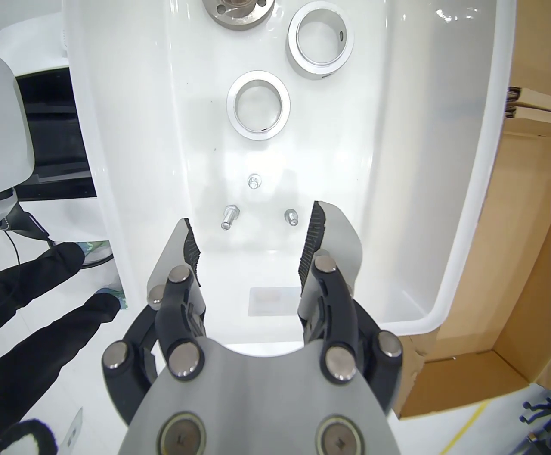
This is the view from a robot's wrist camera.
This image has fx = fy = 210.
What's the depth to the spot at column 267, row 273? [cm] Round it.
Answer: About 23 cm from the camera.
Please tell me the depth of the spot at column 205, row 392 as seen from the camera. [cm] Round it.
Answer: 5 cm or so.
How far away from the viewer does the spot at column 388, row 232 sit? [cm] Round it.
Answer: About 21 cm.
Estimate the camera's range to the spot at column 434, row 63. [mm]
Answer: The spot at column 434, row 63 sits about 157 mm away.
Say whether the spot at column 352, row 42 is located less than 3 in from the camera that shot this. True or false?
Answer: False
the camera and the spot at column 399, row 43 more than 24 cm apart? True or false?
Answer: False
